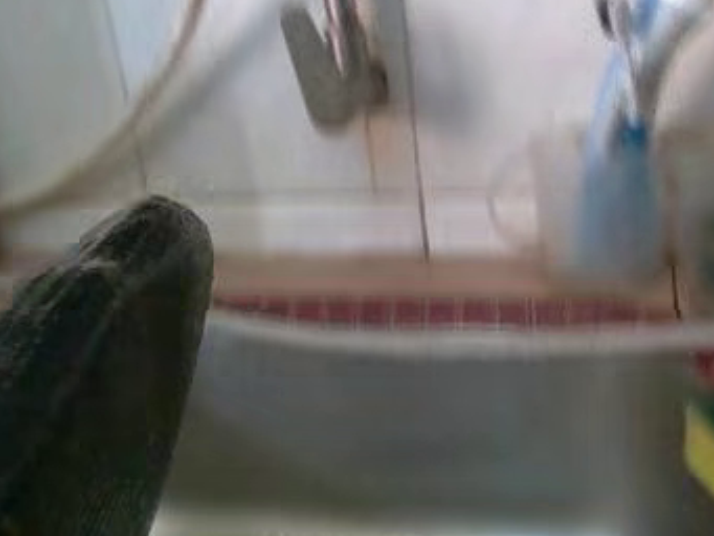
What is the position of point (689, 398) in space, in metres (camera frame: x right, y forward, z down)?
(0.149, 0.372, 0.058)

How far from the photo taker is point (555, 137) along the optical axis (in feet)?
1.425

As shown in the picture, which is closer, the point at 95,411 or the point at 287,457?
the point at 95,411

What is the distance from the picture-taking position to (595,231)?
16.27 inches

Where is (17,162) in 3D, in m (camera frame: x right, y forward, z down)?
(-0.228, 0.580, -0.072)

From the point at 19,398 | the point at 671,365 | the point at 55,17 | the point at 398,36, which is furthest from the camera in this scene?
the point at 55,17

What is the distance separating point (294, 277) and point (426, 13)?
173mm

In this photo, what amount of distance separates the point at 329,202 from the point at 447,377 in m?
0.143

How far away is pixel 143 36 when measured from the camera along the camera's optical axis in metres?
0.515

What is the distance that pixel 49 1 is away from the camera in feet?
1.722

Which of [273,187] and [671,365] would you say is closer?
[671,365]

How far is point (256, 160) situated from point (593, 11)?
222 millimetres

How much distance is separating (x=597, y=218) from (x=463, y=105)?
0.109 metres

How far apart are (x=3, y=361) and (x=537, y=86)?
42.1 centimetres

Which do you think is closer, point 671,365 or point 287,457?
point 671,365

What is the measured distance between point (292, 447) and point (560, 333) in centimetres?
17.5

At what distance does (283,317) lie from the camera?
1.534ft

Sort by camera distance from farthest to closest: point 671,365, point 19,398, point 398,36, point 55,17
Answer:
1. point 55,17
2. point 398,36
3. point 671,365
4. point 19,398

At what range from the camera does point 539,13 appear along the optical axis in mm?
437

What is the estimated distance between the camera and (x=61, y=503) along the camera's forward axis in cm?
6.6

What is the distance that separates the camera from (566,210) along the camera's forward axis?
41.7 cm

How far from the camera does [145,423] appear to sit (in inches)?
3.17

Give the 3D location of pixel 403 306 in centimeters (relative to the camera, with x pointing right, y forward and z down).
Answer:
(2.5, 45.9, 2.0)
